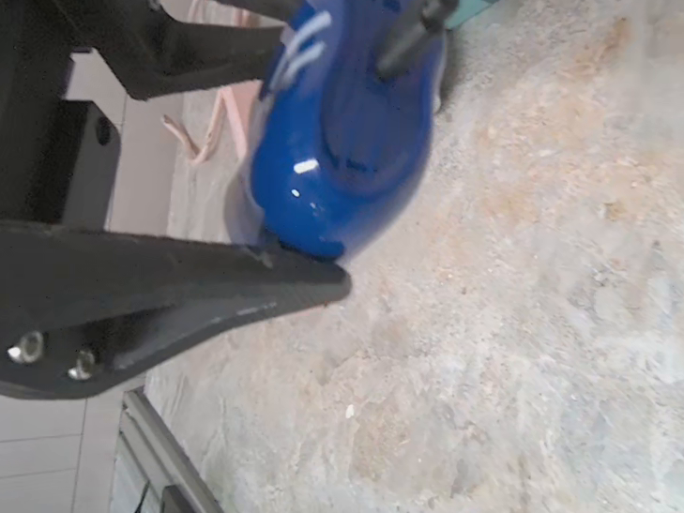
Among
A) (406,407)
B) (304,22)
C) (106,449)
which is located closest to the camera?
(304,22)

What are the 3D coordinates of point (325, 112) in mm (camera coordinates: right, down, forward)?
(-3, -25, 116)

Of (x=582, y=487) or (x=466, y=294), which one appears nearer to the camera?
(x=582, y=487)

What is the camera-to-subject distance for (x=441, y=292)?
1.014 feet

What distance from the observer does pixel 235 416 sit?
525 millimetres

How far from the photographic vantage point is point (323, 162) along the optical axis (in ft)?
0.389

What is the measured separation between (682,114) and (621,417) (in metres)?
0.101

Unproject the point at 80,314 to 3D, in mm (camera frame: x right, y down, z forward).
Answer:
(-47, 9, 128)

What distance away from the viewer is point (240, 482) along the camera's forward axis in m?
0.507

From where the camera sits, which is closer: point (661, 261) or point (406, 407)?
point (661, 261)

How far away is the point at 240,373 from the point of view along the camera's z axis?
52.1 centimetres

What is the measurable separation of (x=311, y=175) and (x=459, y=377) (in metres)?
0.196

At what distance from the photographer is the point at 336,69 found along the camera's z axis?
0.382ft

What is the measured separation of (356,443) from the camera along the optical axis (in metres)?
0.369

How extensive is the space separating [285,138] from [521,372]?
0.576 ft

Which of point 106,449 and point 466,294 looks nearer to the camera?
point 466,294

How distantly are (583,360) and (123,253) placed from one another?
171 millimetres

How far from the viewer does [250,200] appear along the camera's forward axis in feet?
0.453

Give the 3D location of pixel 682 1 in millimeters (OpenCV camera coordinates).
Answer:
(119, -83, 198)

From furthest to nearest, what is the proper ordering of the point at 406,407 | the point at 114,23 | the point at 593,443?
the point at 406,407 → the point at 593,443 → the point at 114,23

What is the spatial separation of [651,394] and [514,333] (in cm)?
6.7

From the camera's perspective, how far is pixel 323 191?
12.1 cm
